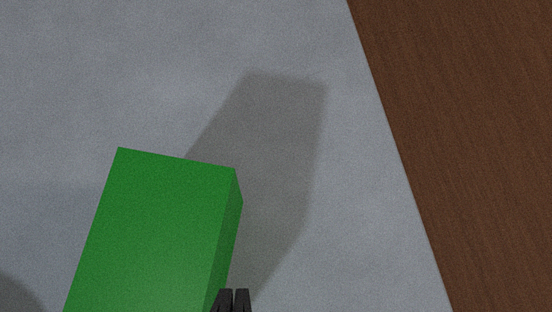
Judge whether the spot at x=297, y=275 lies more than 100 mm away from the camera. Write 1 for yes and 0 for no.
1
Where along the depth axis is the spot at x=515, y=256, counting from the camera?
Around 1097 mm.
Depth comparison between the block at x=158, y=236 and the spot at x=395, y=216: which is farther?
The spot at x=395, y=216.
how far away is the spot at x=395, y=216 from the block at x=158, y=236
Around 143 mm.
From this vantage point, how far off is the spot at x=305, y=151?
Around 240 mm.
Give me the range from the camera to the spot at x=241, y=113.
Around 247 mm.
